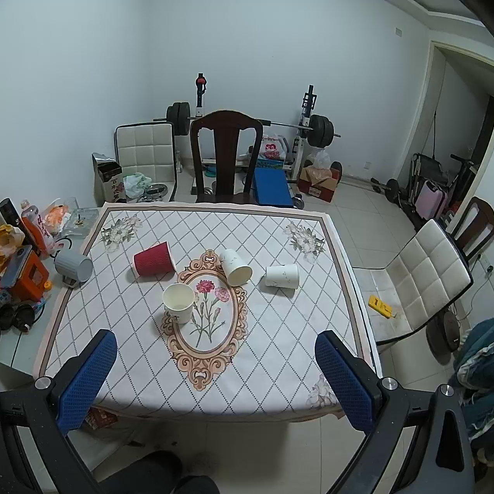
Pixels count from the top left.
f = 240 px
Which side of the frame, left or right, holds the red ribbed cup near (154, 258)?
left
If the image were flipped so that up becomes down, which side of the white cup near (236, 267) would the red ribbed cup near (154, 258) be on, left or right?
left
